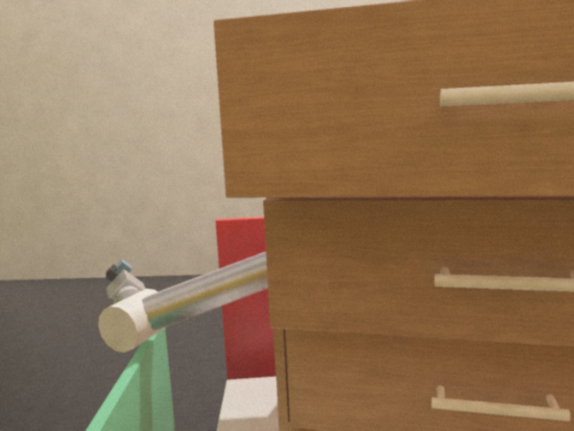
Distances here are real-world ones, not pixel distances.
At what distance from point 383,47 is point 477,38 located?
0.06 meters

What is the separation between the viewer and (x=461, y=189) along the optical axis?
1.112 ft

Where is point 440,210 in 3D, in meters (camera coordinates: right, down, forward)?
(0.143, -0.004, 0.435)

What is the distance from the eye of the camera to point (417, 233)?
444 millimetres

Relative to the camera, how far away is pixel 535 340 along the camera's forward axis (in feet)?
1.42

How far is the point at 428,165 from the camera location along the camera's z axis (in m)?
0.34

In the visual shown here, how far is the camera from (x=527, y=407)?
18.47 inches

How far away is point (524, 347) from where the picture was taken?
0.49 metres

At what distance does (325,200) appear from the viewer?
0.46 m

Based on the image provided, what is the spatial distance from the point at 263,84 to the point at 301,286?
215 millimetres

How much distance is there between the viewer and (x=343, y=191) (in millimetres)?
363

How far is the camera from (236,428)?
0.86m

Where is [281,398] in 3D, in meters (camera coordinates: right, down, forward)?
(-0.006, 0.230, 0.594)

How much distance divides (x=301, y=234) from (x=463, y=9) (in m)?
0.25

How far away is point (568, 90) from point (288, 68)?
190mm

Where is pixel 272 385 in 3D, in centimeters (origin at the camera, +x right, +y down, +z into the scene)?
(-3.1, 35.9, 100.3)
